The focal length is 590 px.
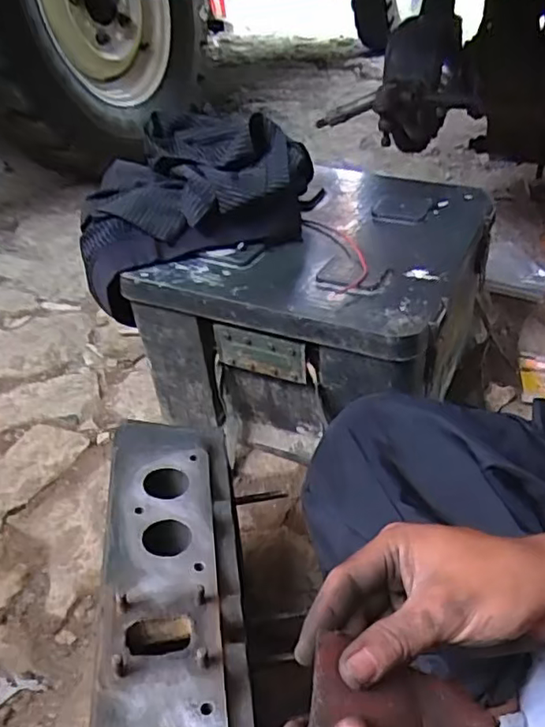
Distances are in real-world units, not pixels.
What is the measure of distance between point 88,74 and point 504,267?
108.4 cm

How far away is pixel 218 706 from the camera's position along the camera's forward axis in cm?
33.6

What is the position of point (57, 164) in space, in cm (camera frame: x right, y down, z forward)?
(-48.1, -43.9, 149.3)

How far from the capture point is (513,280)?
1.043m

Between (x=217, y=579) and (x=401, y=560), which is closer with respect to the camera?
(x=401, y=560)

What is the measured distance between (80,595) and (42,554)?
0.081 meters

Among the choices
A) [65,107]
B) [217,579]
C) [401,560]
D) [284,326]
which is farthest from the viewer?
[65,107]

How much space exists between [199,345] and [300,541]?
0.825ft

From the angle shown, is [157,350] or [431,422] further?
[157,350]

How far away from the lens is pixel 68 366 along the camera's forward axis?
98.7 cm

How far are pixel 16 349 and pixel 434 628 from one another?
0.920 meters

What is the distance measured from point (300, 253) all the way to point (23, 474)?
435mm

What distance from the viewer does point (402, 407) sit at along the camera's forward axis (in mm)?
474

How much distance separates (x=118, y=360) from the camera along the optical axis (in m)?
1.006

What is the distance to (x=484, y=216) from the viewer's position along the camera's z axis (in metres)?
0.758

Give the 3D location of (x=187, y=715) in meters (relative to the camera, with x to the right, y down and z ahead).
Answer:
(-0.051, 0.208, 0.330)

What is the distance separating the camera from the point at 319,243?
73.8cm

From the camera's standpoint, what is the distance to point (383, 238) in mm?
725

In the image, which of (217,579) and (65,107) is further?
(65,107)

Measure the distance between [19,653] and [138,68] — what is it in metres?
1.453

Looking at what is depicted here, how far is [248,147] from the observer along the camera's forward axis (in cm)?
74.4

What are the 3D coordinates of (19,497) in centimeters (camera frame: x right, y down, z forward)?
(-30.0, 16.5, 72.8)

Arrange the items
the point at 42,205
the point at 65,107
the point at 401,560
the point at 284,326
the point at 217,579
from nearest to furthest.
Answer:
the point at 401,560
the point at 217,579
the point at 284,326
the point at 65,107
the point at 42,205
